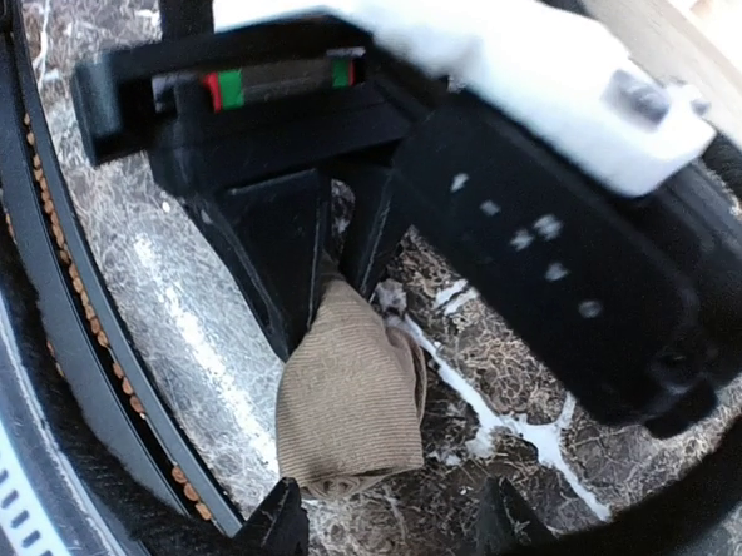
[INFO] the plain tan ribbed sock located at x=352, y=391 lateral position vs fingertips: left: 1.0 centimeters
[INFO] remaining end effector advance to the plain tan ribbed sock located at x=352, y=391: 2.8 centimeters
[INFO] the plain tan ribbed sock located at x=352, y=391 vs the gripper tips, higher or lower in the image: higher
